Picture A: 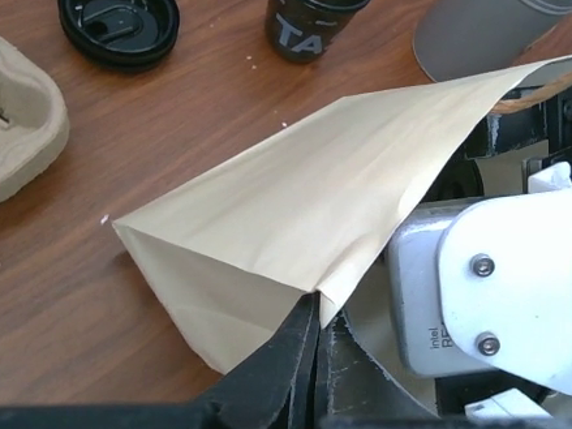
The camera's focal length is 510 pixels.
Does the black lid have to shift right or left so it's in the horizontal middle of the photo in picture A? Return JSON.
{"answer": "right"}
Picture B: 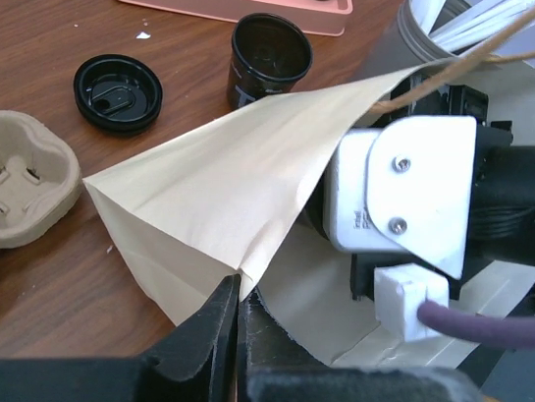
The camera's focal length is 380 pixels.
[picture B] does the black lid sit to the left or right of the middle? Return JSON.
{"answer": "left"}
